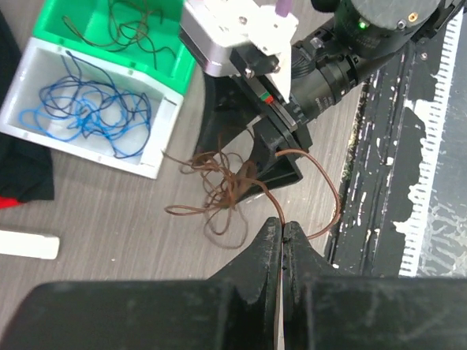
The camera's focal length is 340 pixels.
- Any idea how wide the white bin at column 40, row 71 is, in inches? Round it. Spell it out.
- Five inches.
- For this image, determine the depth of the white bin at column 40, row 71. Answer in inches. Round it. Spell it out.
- Seventeen inches.
